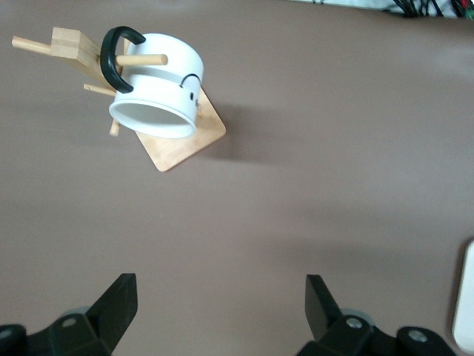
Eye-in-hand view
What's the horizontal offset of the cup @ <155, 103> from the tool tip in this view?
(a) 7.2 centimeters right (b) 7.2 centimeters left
(b) 7.2 centimeters left

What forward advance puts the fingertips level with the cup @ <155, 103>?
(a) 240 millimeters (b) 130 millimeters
(b) 130 millimeters

